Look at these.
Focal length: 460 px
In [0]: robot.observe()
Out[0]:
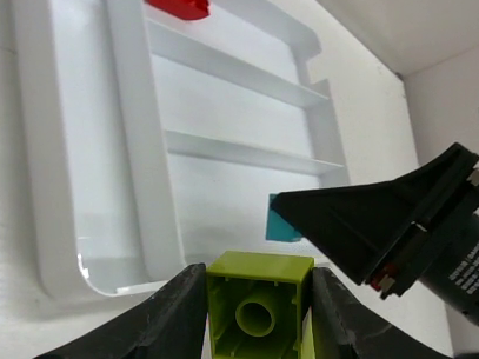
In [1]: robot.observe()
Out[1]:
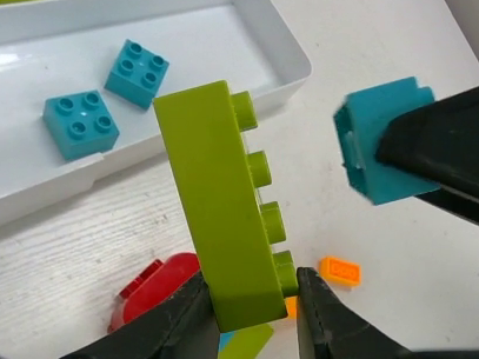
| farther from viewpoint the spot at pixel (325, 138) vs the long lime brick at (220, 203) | the spot at pixel (325, 138) |
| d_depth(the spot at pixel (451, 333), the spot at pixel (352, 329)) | 12 inches |
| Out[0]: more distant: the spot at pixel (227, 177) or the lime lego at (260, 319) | the spot at pixel (227, 177) |
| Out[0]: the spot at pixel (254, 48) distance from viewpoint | 19 inches |
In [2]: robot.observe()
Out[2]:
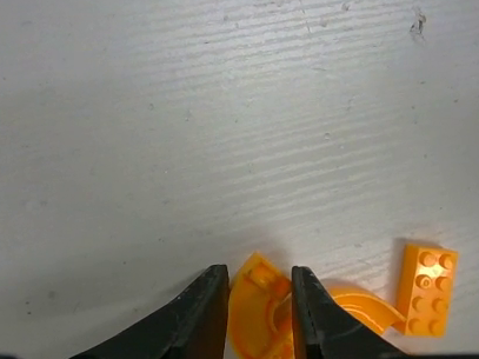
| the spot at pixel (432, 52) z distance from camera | 6 inches |
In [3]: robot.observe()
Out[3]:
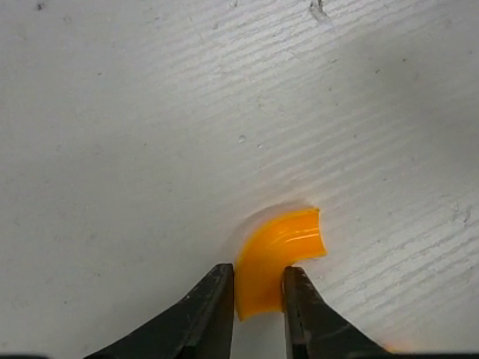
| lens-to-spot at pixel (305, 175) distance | 6 inches |
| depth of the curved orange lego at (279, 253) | 6 inches |
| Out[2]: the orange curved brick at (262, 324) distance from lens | 6 inches |
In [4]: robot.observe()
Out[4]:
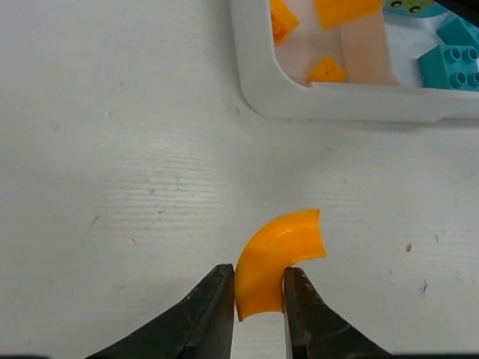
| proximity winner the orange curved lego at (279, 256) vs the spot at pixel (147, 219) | the orange curved lego at (279, 256) |
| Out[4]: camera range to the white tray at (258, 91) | 9 inches |
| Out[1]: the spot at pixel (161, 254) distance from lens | 12 inches |
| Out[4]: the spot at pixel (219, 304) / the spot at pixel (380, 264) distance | 7 inches |
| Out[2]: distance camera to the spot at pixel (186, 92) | 6 inches |
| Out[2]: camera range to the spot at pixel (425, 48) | 6 inches |
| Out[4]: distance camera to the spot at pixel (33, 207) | 8 inches |
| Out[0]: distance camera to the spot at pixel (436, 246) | 10 inches |
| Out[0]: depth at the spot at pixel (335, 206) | 11 inches |
